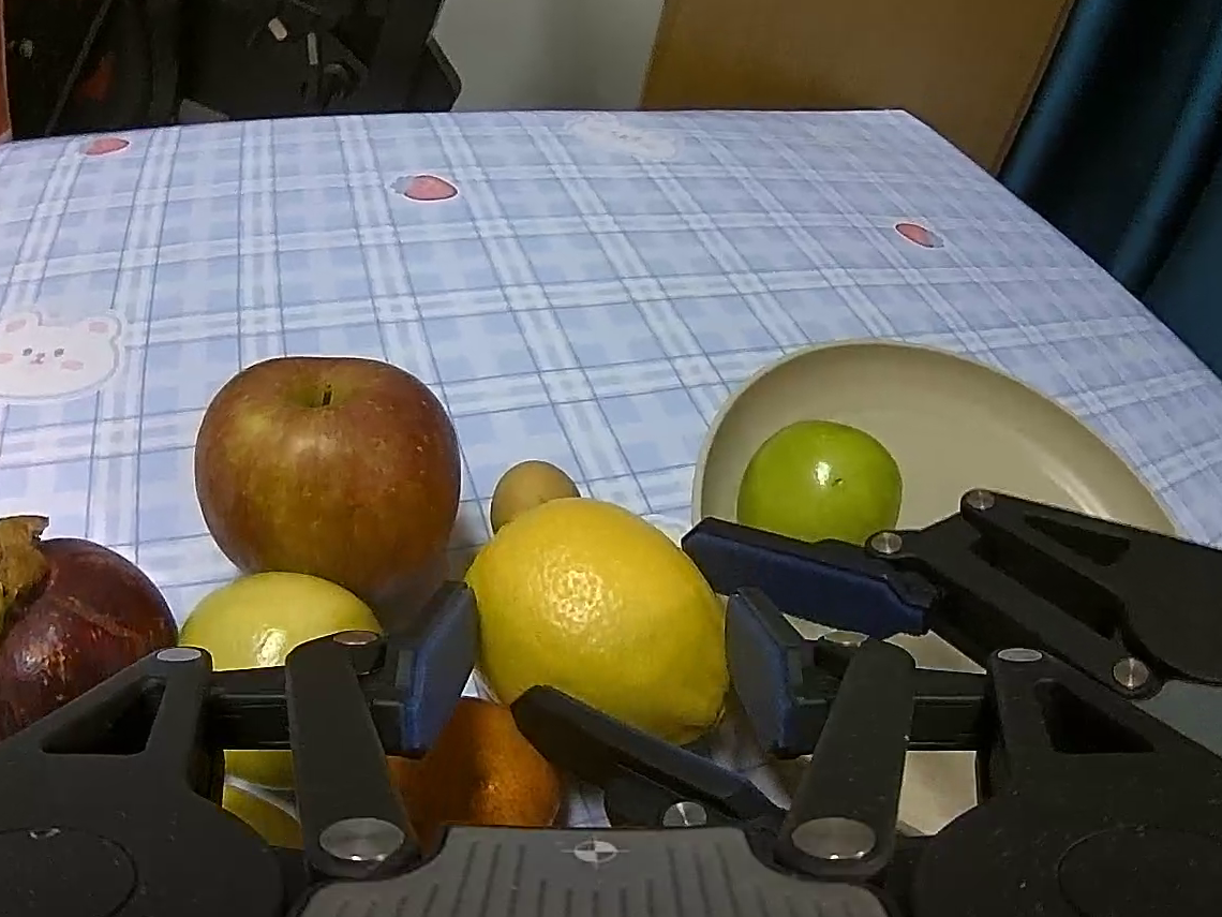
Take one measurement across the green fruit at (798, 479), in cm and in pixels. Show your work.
Actual size ≈ 4.0 cm
Endpoints: (742, 475), (902, 487)
Size in pixels = √((902 − 742)² + (487 − 475)²) = 160 px
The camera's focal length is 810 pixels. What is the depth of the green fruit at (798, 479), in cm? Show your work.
Depth = focal length × actual size ÷ size in pixels = 810 × 4.0 ÷ 160 = 20.2 cm
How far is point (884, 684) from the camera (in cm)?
8.8
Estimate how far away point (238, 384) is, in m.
0.166
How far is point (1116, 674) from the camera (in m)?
0.093
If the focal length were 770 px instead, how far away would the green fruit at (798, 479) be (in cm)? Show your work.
Depth = focal length × actual size ÷ size in pixels = 770 × 4.0 ÷ 160 = 19.2 cm
